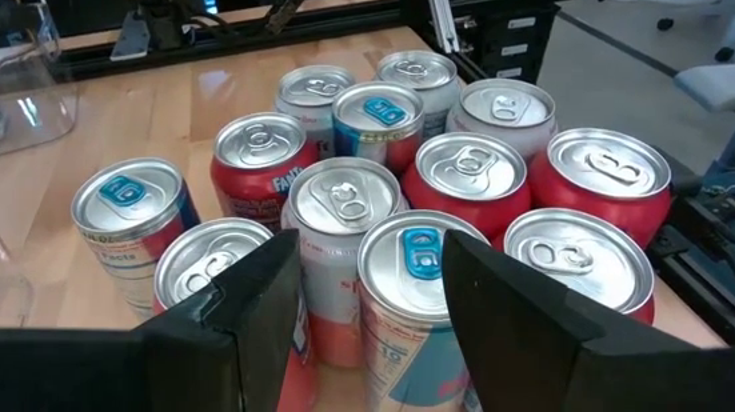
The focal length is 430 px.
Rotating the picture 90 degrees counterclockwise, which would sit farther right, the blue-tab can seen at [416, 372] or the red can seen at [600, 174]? the blue-tab can
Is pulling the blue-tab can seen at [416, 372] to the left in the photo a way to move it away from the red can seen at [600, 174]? yes
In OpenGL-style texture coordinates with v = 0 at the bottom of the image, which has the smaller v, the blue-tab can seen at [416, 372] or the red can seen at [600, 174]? the blue-tab can
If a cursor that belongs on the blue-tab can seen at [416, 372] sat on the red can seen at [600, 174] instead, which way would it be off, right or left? right
